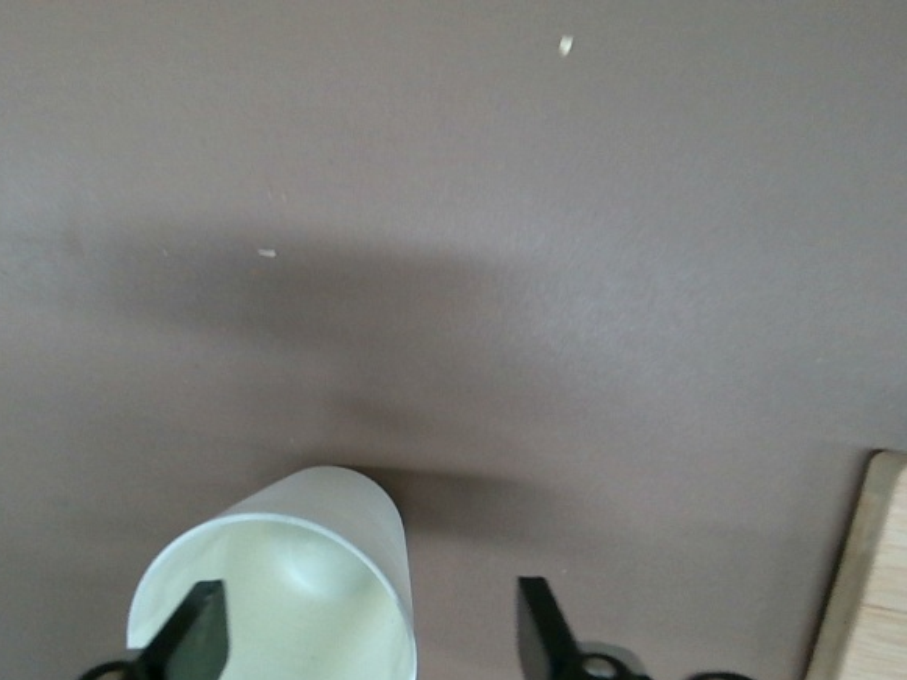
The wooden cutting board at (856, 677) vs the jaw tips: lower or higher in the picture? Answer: Lower
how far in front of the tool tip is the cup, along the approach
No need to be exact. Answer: 7 cm
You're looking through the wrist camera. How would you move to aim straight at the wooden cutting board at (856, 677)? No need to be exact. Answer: Right 17 cm, down 5 cm
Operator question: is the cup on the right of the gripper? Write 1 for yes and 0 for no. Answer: 0
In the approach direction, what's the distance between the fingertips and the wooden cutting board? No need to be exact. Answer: 4 cm
